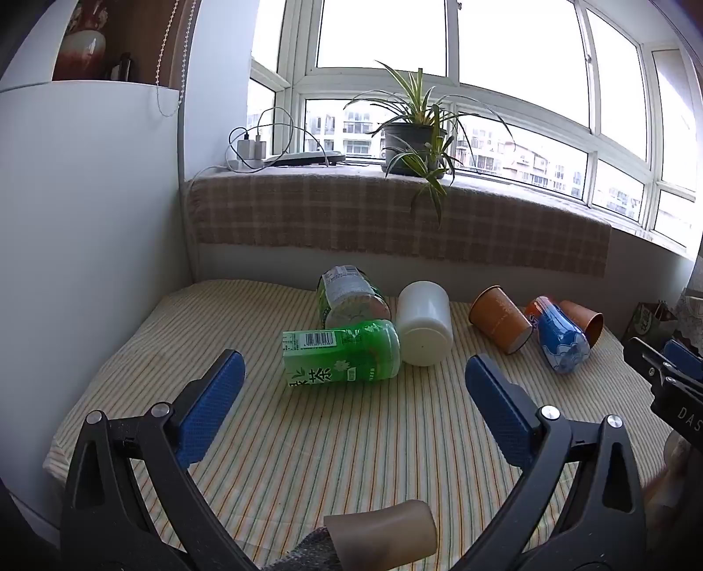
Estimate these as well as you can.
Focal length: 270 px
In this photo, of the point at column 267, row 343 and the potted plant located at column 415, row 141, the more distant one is the potted plant located at column 415, row 141.
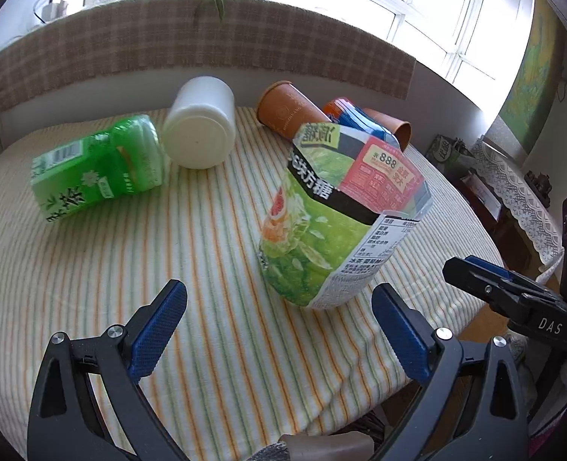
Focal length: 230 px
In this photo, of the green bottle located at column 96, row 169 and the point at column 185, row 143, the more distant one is the point at column 185, row 143.
